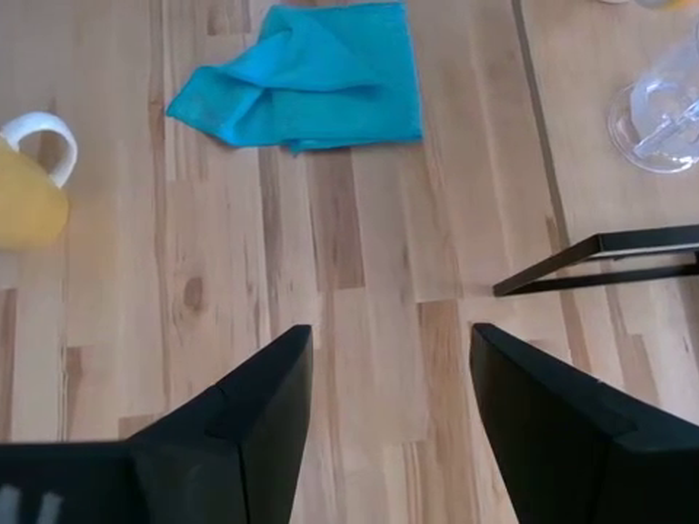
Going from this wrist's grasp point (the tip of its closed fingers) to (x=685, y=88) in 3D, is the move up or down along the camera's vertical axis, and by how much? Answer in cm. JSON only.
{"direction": "up", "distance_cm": 11.1}

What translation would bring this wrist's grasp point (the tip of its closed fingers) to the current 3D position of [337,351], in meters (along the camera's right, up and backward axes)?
(-0.022, -0.060, -0.308)

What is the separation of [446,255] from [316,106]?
18.5 cm

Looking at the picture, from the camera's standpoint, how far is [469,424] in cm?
41.2

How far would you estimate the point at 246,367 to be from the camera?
82mm

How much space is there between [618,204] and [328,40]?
29.9cm

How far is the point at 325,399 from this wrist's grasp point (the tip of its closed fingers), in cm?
31.9

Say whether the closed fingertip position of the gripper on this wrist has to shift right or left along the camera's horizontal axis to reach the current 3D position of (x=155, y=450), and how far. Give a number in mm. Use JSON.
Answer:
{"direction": "left", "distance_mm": 27}

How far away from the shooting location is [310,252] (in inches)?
17.03

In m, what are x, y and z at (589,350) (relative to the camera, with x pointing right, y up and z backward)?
(0.218, -0.080, -0.427)

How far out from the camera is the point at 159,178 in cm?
44.1

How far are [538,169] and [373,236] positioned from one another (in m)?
0.175

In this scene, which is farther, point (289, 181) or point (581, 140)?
point (289, 181)

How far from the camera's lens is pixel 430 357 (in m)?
0.420

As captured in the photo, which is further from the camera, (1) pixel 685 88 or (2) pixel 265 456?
(1) pixel 685 88

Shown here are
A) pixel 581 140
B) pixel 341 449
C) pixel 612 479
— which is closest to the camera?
pixel 612 479

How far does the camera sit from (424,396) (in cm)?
41.4

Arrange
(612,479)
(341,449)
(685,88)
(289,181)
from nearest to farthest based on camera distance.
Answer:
(612,479) → (685,88) → (341,449) → (289,181)

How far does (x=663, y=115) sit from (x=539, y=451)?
26.6cm

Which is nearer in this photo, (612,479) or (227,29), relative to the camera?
(612,479)

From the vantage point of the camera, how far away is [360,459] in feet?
1.323

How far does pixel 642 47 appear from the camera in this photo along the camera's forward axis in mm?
319

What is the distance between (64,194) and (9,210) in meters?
0.084

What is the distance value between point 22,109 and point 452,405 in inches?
19.21

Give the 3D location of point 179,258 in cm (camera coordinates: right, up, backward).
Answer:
(-15.3, 0.3, -42.7)

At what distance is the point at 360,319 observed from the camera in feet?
1.389

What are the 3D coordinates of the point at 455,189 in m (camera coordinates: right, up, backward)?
(0.101, 0.069, -0.449)
